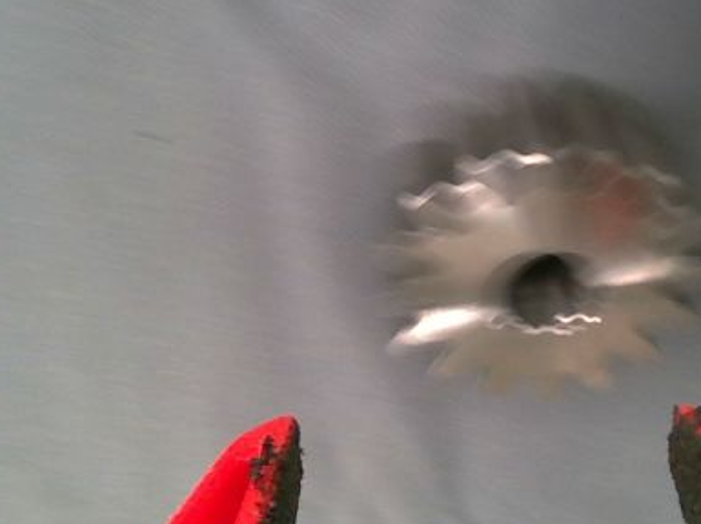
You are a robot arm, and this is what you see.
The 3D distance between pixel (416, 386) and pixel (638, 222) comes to 6.3 centimeters.
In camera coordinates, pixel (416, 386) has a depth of 16.1 centimeters.
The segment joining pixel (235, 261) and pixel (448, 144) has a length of 4.8 centimeters.
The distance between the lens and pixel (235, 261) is 14.1 centimeters.
